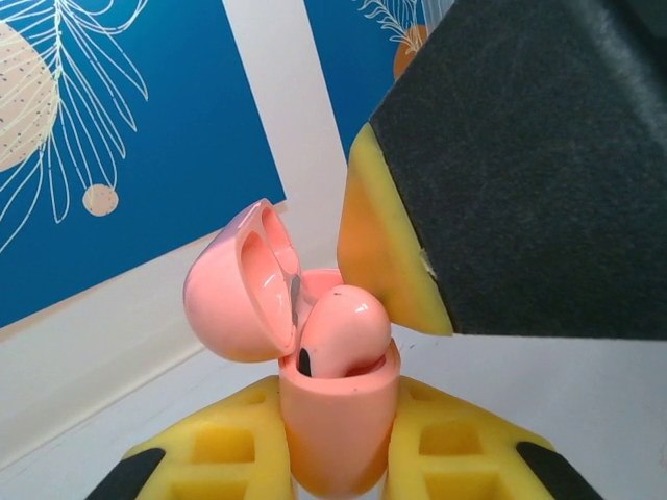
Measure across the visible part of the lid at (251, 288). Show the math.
True size: about 2.1 cm
Endpoints: (209, 246), (296, 333)
Apparent size = sqrt((296 - 209)^2 + (333 - 246)^2) = 123 px
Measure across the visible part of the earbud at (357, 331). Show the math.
True size: about 1.5 cm
Endpoints: (302, 331), (390, 331)
Apparent size = 390 - 302 = 88 px
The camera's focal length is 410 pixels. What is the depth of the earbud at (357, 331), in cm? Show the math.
Distance from the camera = focal length * true size / apparent size = 410 * 1.5 / 88 = 7.0 cm
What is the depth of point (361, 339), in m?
0.068
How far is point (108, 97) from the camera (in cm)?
45.0
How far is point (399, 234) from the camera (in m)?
0.061
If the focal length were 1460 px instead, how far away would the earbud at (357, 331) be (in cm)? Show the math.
Distance from the camera = focal length * true size / apparent size = 1460 * 1.5 / 88 = 24.9 cm
